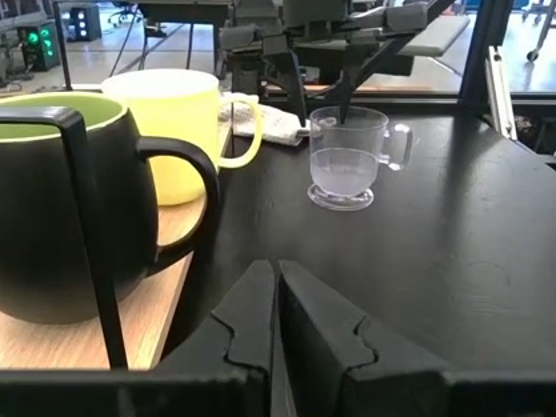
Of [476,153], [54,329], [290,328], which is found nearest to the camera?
[290,328]

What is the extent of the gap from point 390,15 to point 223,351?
37.8cm

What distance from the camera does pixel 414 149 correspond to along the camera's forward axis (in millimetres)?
598

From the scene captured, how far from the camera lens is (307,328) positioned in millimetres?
78

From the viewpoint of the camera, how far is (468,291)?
349mm

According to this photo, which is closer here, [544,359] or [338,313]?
[338,313]

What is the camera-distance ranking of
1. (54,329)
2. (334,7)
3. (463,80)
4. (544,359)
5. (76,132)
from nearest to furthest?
(76,132), (54,329), (544,359), (334,7), (463,80)

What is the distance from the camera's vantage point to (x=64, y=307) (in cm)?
21.7

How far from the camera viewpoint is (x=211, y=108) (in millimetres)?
340

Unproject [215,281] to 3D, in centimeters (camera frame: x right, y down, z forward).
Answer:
(-5.1, 5.9, 34.3)

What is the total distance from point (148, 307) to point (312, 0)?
10.48 inches

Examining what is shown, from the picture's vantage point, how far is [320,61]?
101.5 centimetres

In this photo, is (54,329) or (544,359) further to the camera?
(544,359)

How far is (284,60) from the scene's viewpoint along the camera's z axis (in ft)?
1.35

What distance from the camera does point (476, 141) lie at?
628mm

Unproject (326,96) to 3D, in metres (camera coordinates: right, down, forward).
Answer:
(0.079, -0.190, 0.742)

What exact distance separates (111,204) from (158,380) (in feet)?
0.61

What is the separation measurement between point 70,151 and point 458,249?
35.6 centimetres

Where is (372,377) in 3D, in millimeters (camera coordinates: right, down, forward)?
(12, 21, 55)

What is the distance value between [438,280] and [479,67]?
0.50 meters

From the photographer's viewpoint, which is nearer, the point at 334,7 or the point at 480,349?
the point at 480,349

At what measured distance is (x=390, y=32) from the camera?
383 mm

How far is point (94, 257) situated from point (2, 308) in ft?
0.40
